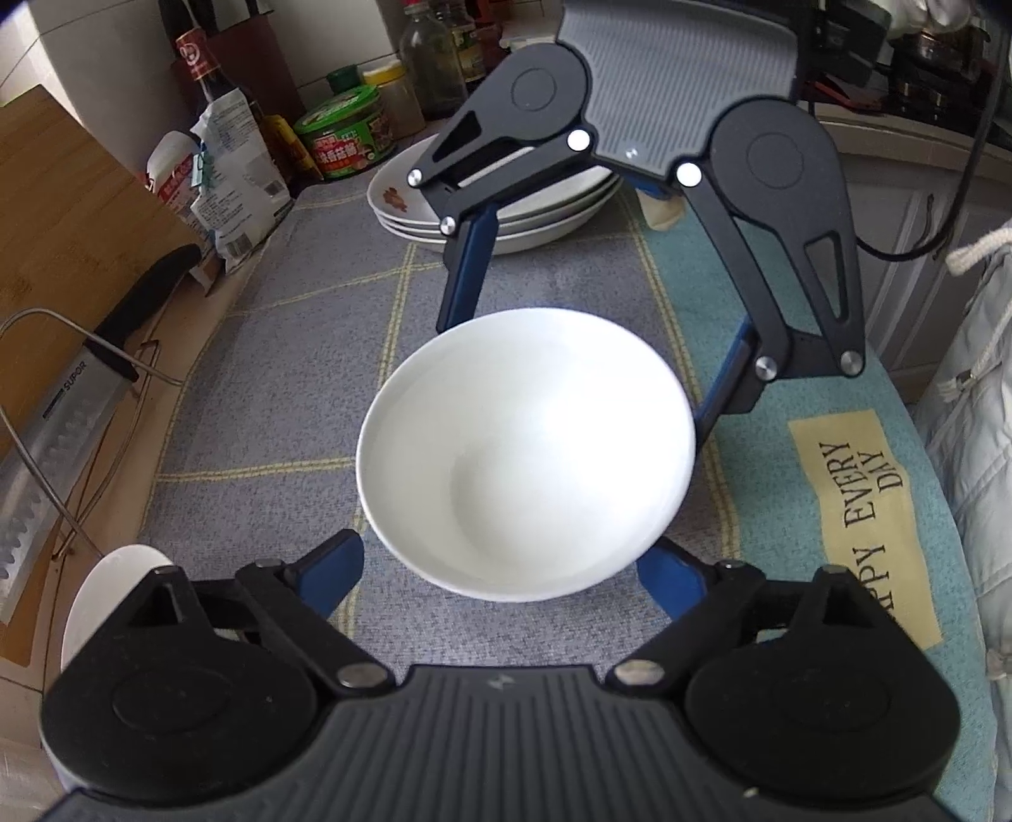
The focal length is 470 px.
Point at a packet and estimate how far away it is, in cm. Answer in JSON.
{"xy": [234, 184], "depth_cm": 35.9}
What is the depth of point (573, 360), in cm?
16.0
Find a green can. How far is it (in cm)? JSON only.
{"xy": [345, 130], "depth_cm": 40.8}
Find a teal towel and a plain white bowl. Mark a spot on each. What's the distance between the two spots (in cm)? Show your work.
Teal towel: at (873, 481), depth ≈ 16.3 cm
Plain white bowl: at (525, 456), depth ≈ 16.8 cm
Difference across the image ≈ 15.9 cm
Depth difference = 16.8 − 16.3 = 0.5 cm
Straight-line distance = √(difference across the image² + depth difference²) = √(15.9² + 0.5²) = 15.9 cm
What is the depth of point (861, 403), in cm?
18.7
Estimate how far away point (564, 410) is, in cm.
16.3
